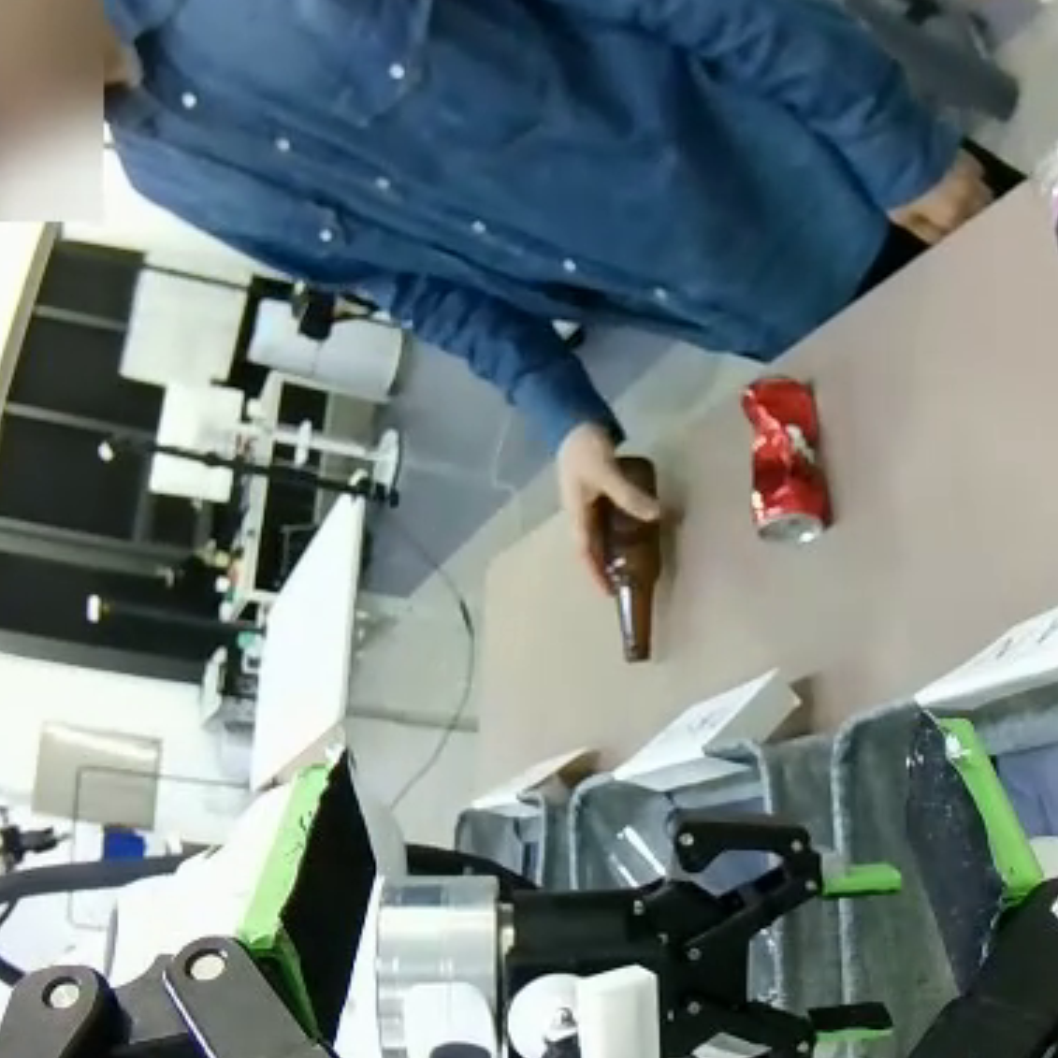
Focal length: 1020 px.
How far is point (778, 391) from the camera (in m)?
0.78
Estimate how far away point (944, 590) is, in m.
0.63
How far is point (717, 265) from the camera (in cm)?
78.2
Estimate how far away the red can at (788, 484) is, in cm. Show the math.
Real size: about 13.3 cm
Edge pixels: (778, 376), (795, 543)
Size in pixels = sqrt((795 - 778)^2 + (543 - 376)^2) = 168 px
Depth = focal length * real size / size in pixels = 1020 * 13.3 / 168 = 80.8 cm
